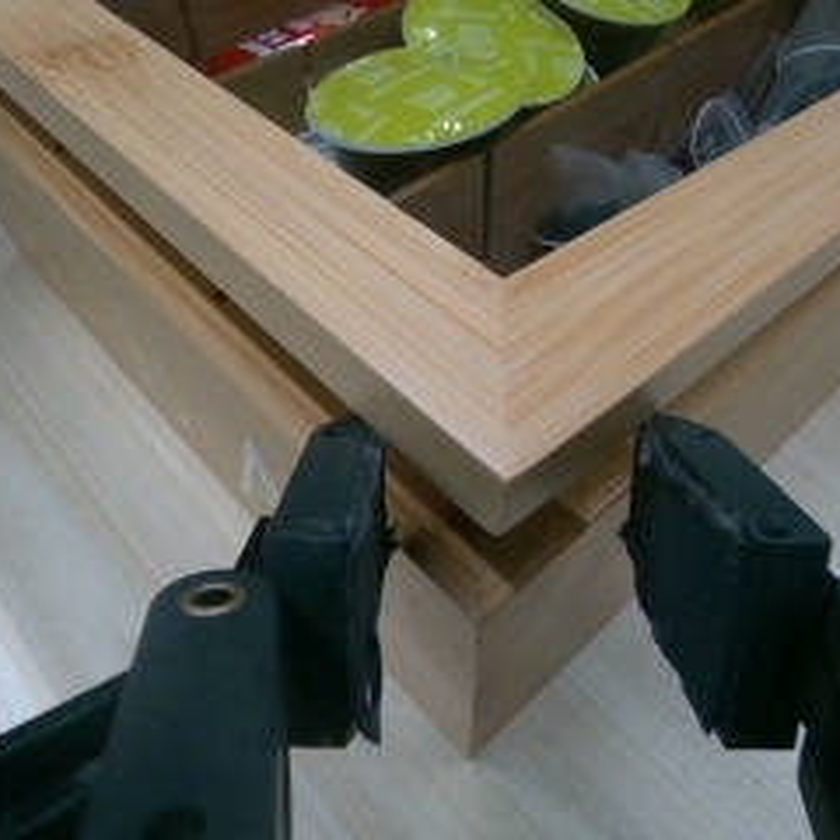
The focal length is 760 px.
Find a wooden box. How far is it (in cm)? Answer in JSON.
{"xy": [292, 299], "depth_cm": 9.3}
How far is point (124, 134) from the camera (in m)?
0.12
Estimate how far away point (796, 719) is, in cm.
7.4
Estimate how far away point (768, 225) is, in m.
0.11
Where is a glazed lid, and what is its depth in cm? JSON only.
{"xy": [411, 99], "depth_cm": 17.6}
